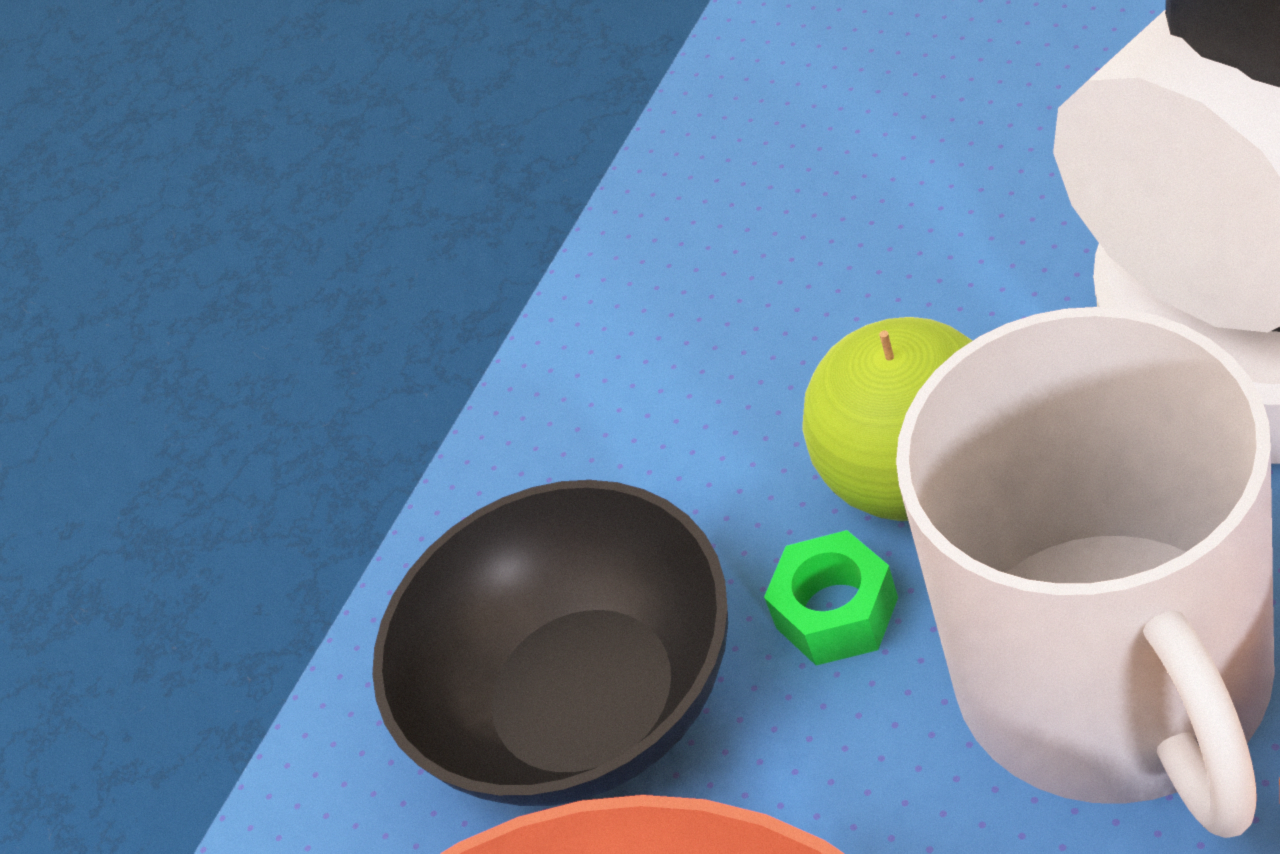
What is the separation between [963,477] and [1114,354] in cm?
5.2

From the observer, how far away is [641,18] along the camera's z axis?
201.6 centimetres

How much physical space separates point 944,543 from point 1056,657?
3.8cm

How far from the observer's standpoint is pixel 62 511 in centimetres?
176.7

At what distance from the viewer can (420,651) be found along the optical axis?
54.1 centimetres

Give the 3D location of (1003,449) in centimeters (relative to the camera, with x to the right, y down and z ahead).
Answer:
(9.7, 0.6, 48.9)

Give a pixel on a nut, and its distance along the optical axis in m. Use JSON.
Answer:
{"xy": [822, 572], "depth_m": 0.539}

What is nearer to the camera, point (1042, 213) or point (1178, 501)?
point (1178, 501)

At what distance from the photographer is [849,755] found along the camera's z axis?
1.663 ft

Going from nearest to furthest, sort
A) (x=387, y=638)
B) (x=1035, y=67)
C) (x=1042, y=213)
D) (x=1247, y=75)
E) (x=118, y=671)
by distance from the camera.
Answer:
(x=1247, y=75) → (x=387, y=638) → (x=1042, y=213) → (x=1035, y=67) → (x=118, y=671)

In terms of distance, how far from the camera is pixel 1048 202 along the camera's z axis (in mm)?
619

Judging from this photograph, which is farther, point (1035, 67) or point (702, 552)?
point (1035, 67)

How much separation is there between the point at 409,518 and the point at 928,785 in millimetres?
202

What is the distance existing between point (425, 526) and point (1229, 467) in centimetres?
26.2

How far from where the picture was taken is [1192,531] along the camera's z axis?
19.86 inches

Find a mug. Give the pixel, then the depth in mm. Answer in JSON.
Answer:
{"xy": [1094, 499], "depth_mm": 512}

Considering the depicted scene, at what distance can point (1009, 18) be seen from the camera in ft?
2.246

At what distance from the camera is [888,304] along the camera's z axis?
61.0 centimetres

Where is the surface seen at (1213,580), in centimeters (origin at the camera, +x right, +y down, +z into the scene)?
(12.9, 3.5, 41.2)
